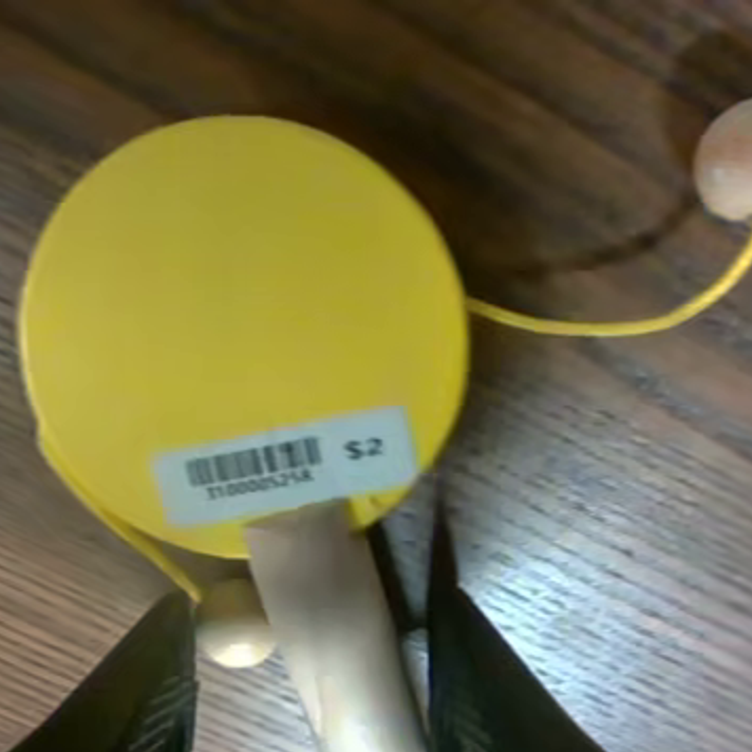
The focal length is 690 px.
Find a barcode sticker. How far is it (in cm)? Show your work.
Position in the image: (294, 465)
Endpoints: (162, 493), (410, 443)
Span in the image = sqrt((410 - 162)**2 + (493 - 443)**2) = 253 px
Real span ~ 2.8 cm
Depth = focal length * real span / span in the image = 690 * 2.8 / 253 = 7.6 cm
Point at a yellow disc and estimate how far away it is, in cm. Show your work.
Position in the image: (243, 309)
Endpoints: (39, 421), (433, 228)
Span in the image = sqrt((433 - 39)**2 + (421 - 228)**2) = 439 px
Real span ~ 4.7 cm
Depth = focal length * real span / span in the image = 690 * 4.7 / 439 = 7.4 cm
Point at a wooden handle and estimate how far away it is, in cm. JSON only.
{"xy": [313, 569], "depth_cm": 7.9}
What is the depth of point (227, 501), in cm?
7.7
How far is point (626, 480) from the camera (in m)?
0.089
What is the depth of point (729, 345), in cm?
8.2
